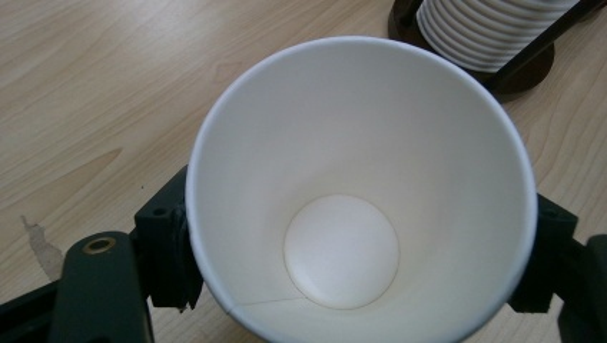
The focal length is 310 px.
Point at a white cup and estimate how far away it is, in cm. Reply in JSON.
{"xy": [361, 203], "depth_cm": 13.7}
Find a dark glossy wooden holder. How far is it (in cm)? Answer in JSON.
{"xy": [523, 63], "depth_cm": 16.0}
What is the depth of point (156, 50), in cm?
18.8
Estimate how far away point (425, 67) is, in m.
0.076
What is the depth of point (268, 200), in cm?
10.4
